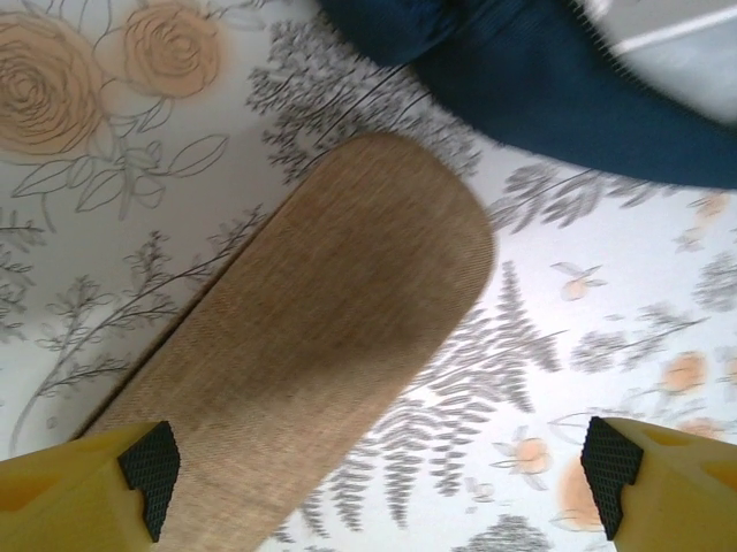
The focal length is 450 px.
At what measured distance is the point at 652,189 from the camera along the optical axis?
0.541 feet

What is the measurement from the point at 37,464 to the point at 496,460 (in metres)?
0.152

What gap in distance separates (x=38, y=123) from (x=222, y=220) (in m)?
0.057

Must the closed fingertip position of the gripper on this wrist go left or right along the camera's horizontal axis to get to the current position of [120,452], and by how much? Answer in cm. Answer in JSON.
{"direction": "left", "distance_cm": 4.5}

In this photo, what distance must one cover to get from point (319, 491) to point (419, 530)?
0.044 metres

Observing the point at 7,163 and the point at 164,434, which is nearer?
the point at 164,434

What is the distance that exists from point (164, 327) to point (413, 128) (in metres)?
0.104

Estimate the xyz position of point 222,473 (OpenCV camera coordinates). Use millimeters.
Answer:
(-44, 58, 132)

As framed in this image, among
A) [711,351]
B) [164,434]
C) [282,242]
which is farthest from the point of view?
[711,351]

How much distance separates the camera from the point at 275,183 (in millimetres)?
143

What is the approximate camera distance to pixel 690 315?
17.8 centimetres

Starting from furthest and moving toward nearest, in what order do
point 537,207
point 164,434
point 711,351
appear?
point 711,351, point 537,207, point 164,434

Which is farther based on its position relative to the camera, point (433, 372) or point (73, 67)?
point (433, 372)

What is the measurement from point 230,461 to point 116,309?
0.197 ft

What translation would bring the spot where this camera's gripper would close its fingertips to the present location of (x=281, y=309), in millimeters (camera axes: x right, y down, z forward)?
(-27, -25, 33)

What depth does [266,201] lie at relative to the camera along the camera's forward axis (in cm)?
14.3

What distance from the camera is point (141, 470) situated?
8.1 centimetres

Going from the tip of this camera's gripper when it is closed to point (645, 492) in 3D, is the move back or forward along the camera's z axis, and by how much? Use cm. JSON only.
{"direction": "back", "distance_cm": 2.0}

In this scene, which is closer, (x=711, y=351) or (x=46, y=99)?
(x=46, y=99)

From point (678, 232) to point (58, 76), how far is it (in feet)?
0.708

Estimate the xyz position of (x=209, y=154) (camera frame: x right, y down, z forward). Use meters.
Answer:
(-0.050, -0.038, 0.138)

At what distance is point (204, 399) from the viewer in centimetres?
12.7

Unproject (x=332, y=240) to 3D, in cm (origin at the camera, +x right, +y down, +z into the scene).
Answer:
(-1.1, -1.0, 12.6)

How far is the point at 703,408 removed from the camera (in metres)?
0.188

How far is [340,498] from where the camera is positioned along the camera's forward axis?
16.7 centimetres

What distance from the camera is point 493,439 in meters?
0.174

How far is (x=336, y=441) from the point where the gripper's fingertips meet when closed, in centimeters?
4.5
